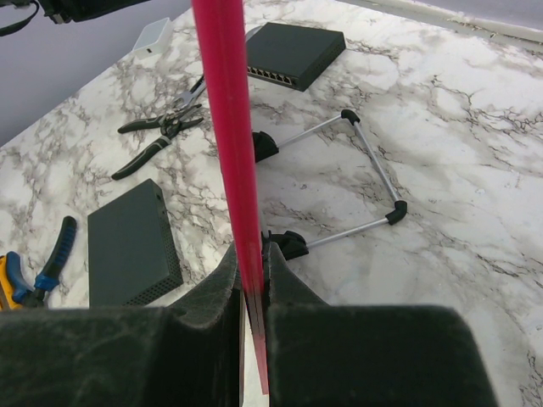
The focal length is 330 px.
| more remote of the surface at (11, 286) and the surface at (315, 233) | the surface at (11, 286) |
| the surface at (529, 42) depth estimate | 36.9 cm |
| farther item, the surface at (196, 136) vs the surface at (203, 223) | the surface at (196, 136) |
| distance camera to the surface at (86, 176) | 54.2 cm |
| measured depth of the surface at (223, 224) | 38.0 cm |
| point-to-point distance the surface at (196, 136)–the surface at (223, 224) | 17.6 cm |
